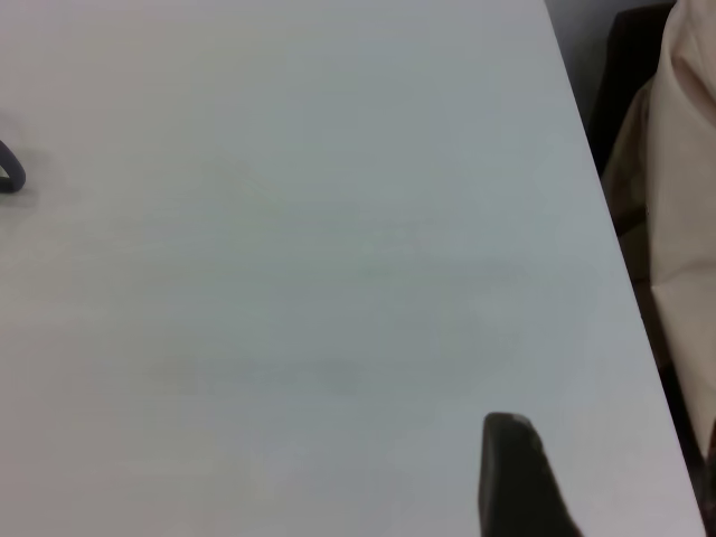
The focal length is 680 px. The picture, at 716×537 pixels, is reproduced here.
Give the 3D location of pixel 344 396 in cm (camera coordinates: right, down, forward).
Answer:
(-0.6, 8.8, 49.0)

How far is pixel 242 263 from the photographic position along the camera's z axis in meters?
0.55

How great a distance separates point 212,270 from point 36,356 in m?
0.14

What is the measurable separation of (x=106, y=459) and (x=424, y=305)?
0.830 feet

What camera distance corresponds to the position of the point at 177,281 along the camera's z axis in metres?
0.53

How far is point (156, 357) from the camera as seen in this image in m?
0.50

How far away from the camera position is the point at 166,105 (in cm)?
63.0

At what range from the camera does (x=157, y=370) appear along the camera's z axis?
0.49 metres

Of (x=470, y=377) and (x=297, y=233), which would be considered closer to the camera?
(x=470, y=377)

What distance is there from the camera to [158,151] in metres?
0.60

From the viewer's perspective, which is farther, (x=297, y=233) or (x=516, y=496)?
(x=297, y=233)

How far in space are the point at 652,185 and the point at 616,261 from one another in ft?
0.46

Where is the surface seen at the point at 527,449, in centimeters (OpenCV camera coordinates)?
(2.8, 2.8, 11.1)

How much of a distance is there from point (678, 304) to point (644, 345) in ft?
0.41

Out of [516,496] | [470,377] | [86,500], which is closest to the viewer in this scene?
[516,496]

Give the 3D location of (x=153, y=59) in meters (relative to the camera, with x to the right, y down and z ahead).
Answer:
(-0.190, -0.207, 0.659)

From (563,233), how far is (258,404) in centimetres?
29.0

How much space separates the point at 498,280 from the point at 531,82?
9.24 inches

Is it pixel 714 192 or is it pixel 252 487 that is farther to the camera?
pixel 714 192

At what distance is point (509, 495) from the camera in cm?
9.4

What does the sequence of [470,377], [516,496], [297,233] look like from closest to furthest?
1. [516,496]
2. [470,377]
3. [297,233]

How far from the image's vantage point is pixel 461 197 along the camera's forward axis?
1.940 ft

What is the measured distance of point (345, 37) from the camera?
27.18 inches
